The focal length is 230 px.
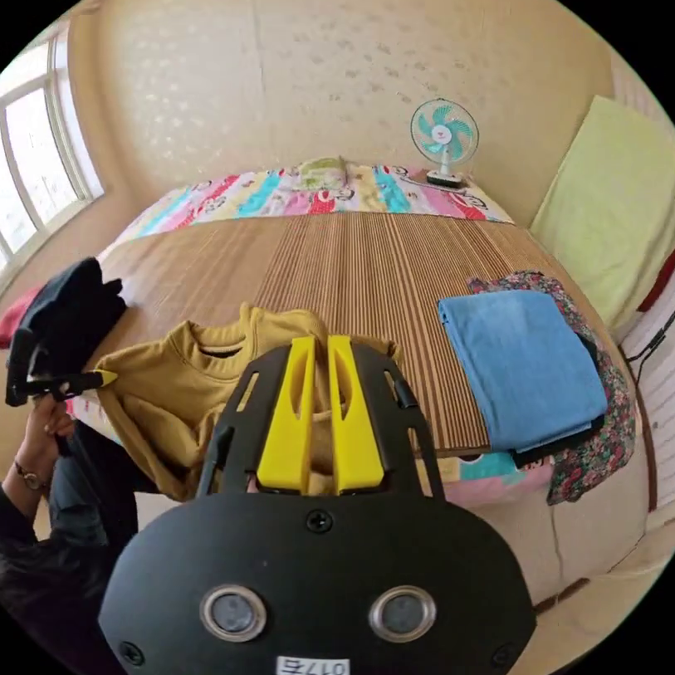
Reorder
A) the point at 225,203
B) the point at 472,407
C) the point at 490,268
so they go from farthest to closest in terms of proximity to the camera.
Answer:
the point at 225,203
the point at 490,268
the point at 472,407

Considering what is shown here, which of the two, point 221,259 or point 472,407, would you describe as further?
point 221,259

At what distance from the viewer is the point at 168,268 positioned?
0.68 metres

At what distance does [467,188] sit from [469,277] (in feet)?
3.06

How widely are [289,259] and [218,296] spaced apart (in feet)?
0.77

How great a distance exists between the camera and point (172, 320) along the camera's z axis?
0.53 metres

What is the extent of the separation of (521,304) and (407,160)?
1379 mm

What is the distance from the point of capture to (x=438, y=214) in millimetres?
850

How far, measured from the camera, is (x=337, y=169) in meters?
1.10

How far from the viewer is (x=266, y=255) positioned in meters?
0.68

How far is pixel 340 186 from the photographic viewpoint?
105.3 cm

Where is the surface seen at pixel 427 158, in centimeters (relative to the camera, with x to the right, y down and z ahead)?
(62.5, -116.8, 122.0)

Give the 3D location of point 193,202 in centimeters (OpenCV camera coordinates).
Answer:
(-85.6, -83.3, 109.9)

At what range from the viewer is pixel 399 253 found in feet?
2.20

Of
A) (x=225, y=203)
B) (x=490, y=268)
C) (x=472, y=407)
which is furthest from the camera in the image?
(x=225, y=203)

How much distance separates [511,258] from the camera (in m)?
0.66

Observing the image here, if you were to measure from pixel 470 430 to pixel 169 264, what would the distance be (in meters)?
1.02

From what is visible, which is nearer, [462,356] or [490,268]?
[462,356]

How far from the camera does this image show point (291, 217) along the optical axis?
841 mm

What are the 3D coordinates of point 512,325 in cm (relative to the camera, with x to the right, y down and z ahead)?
(36.5, -2.7, 41.0)

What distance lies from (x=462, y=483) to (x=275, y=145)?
1.85 meters

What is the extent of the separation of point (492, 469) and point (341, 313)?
440mm
